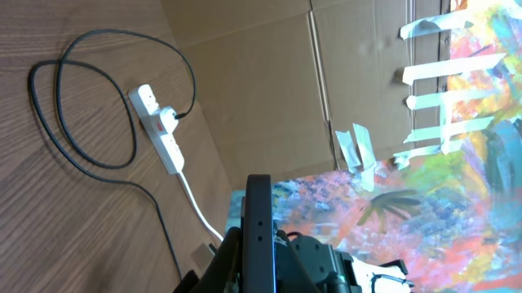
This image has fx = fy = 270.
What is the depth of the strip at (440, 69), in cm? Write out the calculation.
Real size ≈ 32.3 cm
Edge pixels: (403, 77), (504, 57)
Apparent size = √((504 - 403)² + (77 - 57)²) = 103 px
Depth = focal length · real size / apparent size = 270 · 32.3 / 103 = 84.7 cm
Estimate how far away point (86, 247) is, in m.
0.35
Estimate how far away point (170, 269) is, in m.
0.53
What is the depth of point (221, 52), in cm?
86.3
